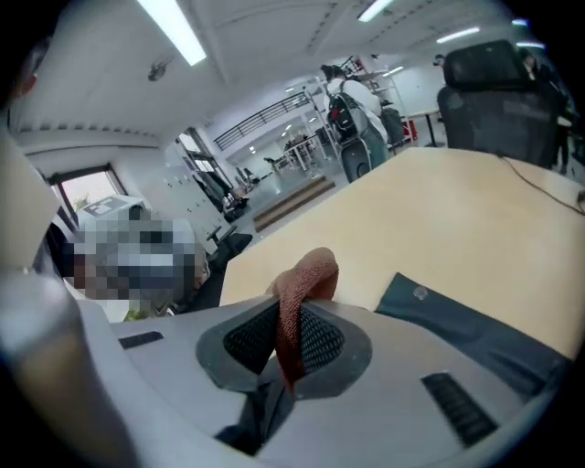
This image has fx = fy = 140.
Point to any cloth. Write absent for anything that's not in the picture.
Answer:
x=305, y=274
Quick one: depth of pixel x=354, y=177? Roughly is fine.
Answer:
117 cm
